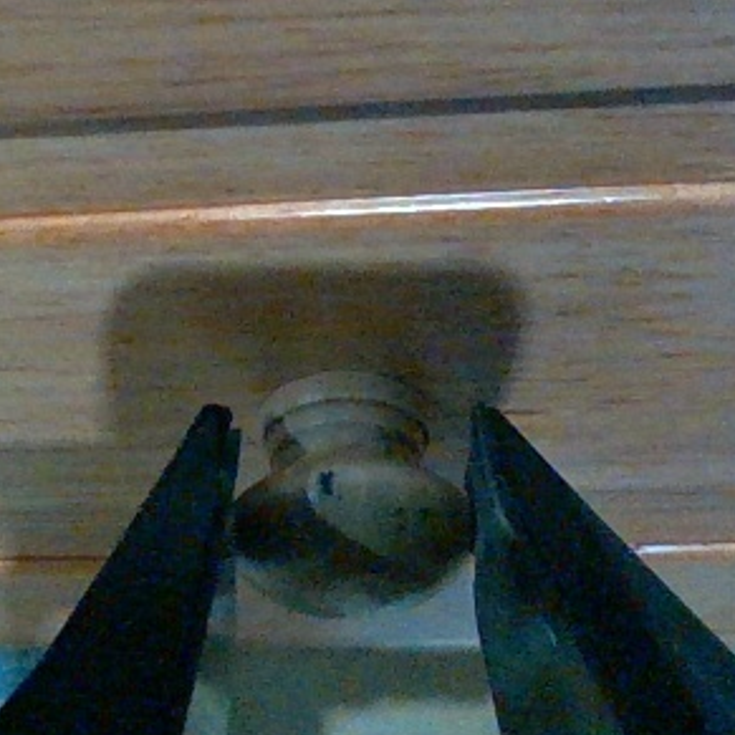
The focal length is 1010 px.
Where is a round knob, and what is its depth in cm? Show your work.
Position in the image: (349, 529)
Edge pixels: (314, 376), (372, 606)
Apparent size = √((372 − 314)² + (606 − 376)²) = 237 px
True size ≈ 2.2 cm
Distance from the camera = focal length × true size / apparent size = 1010 × 2.2 / 237 = 9.4 cm
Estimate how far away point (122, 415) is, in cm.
10.6
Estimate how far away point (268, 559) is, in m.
0.087
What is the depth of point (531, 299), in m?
0.091
